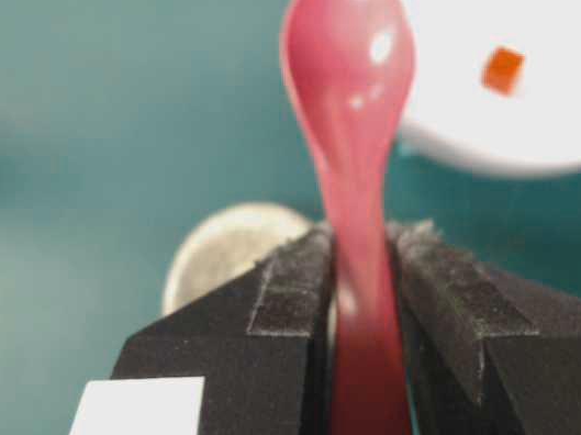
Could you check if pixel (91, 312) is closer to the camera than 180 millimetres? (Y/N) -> N
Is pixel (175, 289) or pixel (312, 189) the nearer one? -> pixel (175, 289)
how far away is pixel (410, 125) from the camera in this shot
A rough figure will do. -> 252 millimetres
